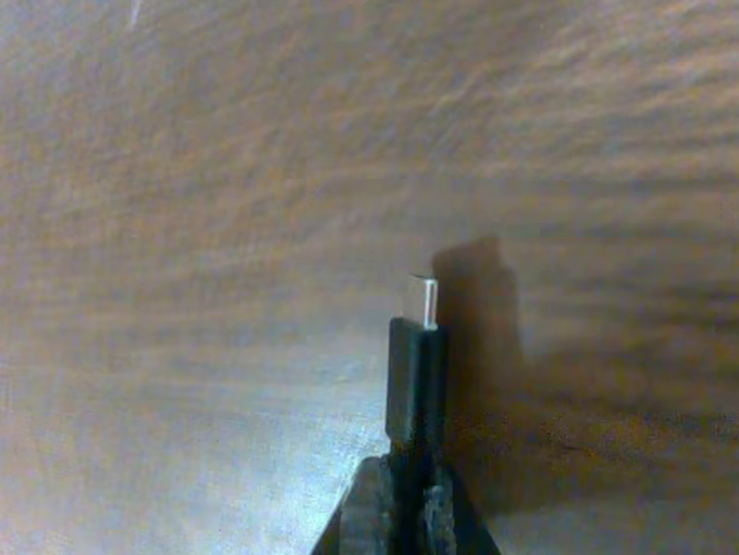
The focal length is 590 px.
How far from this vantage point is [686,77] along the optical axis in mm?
66

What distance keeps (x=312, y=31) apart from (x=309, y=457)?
7.9 cm

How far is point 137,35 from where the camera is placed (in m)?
0.128

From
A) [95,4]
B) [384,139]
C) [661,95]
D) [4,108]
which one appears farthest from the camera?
[4,108]

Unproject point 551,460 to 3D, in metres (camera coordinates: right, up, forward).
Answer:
(0.027, -0.027, 0.086)

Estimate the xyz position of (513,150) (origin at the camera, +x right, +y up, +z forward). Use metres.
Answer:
(0.020, 0.018, 0.081)

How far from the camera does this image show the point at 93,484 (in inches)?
7.01

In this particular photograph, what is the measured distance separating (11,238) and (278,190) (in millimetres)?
113

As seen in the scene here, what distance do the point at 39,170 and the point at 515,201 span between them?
5.38 inches

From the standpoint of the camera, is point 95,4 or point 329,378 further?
point 95,4

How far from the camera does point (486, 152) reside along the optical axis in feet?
0.273

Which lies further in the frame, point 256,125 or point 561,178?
point 256,125

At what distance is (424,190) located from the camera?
91mm

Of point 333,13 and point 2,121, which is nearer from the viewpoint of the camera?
point 333,13

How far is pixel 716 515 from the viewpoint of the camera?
73 mm

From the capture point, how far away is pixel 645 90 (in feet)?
0.226

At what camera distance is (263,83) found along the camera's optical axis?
108mm

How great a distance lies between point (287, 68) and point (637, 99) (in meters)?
0.060

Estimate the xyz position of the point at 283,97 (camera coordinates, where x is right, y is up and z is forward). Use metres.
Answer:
(-0.015, 0.032, 0.105)

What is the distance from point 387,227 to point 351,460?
0.045 m

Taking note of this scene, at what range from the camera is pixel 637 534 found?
0.261 ft

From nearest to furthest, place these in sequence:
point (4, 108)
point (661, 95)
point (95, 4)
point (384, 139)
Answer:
point (661, 95)
point (384, 139)
point (95, 4)
point (4, 108)
